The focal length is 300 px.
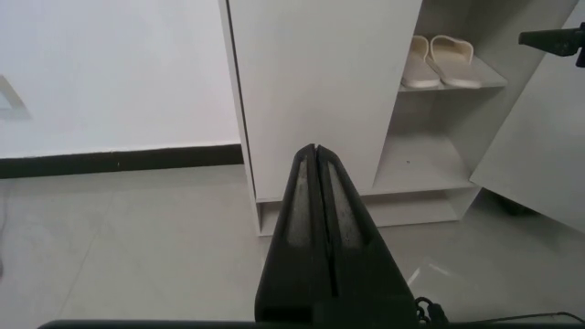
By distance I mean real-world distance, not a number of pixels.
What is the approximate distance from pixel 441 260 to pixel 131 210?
0.73m

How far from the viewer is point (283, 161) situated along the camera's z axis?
51.4 centimetres

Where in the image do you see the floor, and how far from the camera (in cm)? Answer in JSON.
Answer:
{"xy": [137, 247], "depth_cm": 66.6}

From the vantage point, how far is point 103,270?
63.2 centimetres

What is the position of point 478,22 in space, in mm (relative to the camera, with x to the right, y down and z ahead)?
(364, -281, 572)

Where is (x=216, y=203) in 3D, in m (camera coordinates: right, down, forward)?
(-0.183, 0.088, 0.742)

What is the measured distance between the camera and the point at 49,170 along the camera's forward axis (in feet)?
2.56

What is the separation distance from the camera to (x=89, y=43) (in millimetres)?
599

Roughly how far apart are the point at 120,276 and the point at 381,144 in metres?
0.59

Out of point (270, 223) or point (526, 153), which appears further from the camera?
point (270, 223)

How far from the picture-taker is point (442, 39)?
56.8 centimetres

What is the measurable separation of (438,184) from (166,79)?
62.1cm

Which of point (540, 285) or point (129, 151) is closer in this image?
point (540, 285)

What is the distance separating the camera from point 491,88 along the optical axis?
545 millimetres

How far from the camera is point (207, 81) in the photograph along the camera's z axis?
67.1cm

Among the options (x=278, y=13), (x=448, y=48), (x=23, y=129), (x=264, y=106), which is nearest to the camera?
(x=278, y=13)

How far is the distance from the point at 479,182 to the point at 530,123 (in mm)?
151

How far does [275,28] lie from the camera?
0.36m
